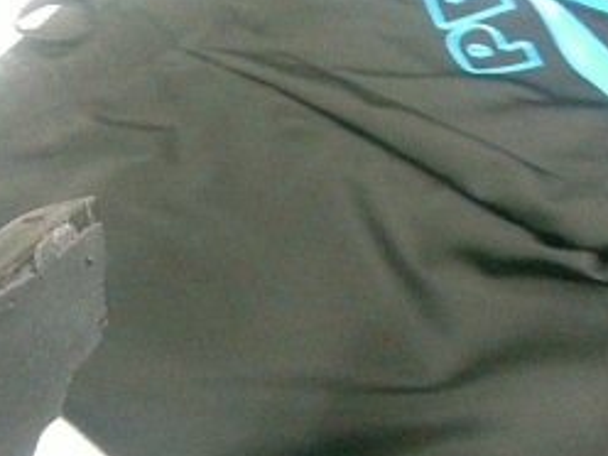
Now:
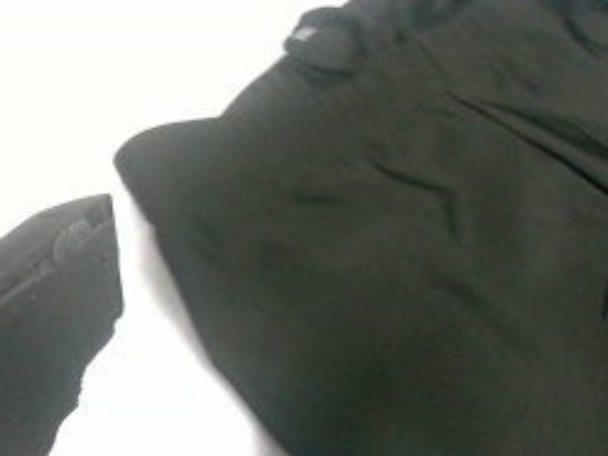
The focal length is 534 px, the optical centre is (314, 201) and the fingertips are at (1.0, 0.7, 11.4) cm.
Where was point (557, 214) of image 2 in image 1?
[270, 133]
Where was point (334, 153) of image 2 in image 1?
[56, 113]
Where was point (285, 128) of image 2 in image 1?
[13, 99]
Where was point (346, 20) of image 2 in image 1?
out of view
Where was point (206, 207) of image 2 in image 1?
out of view
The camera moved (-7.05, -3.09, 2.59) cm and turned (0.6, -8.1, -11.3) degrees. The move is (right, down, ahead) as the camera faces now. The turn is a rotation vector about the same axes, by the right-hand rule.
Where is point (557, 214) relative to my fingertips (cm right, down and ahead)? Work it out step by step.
Match in image 1: (270, 133)
Lens distortion: small
With the camera's turn undone = (270, 133) rotated by (-0.6, 8.1, 11.3) degrees = (359, 139)
Parallax in x = 359 - 557 = -198 px
Pixels from centre = 359 - 314 = 45 px
Depth = (focal length × move right - pixels from centre × move ahead) / parallax = (534 × (-7.05) - 45 × 2.59) / (-198) = (-3764.7 - 116.55) / (-198) = -3881.25 / (-198) = 19.6 cm
Right of the camera = (x - centre x) × depth / focal length = (557 - 314) × 19.6 / 534 = 8.9 cm
Down from the camera = (y - centre y) × depth / focal length = (214 - 201) × 19.6 / 534 = 0.5 cm
From the fingertips = (right, down, depth) - fingertips = (8.9, 0.5, 19.6) - (1.0, 0.7, 11.4) = (7.9, -0.2, 8.2) cm
Between the fingers? no
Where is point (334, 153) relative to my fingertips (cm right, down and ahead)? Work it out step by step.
Match in image 1: (56, 113)
Lens distortion: small
With the camera's turn undone = (56, 113) rotated by (-0.6, 8.1, 11.3) degrees = (164, 84)
Parallax in x = 164 - 334 = -170 px
Pixels from centre = 164 - 314 = -150 px
Depth = (focal length × move right - pixels from centre × move ahead) / parallax = (534 × (-7.05) - (-150) × 2.59) / (-170) = (-3764.7 - (-388.5)) / (-170) = -3376.2 / (-170) = 19.9 cm
Right of the camera = (x - centre x) × depth / focal length = (334 - 314) × 19.9 / 534 = 0.7 cm
Down from the camera = (y - centre y) × depth / focal length = (153 - 201) × 19.9 / 534 = -1.8 cm
From the fingertips = (right, down, depth) - fingertips = (0.7, -1.8, 19.9) - (1.0, 0.7, 11.4) = (-0.3, -2.5, 8.5) cm
Between the fingers? no
